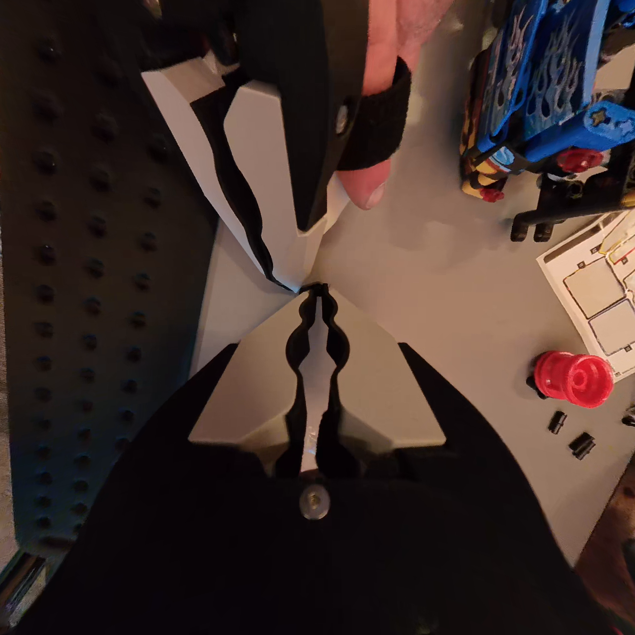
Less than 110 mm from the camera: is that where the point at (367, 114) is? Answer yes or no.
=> Yes
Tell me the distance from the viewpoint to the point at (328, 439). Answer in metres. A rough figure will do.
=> I'd estimate 0.19 m.
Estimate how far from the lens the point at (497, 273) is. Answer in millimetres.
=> Approximately 159 mm.
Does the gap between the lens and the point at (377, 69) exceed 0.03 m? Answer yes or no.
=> Yes
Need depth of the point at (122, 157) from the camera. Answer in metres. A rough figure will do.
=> The depth is 0.12 m.
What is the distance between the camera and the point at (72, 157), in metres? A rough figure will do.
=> Roughly 0.12 m.
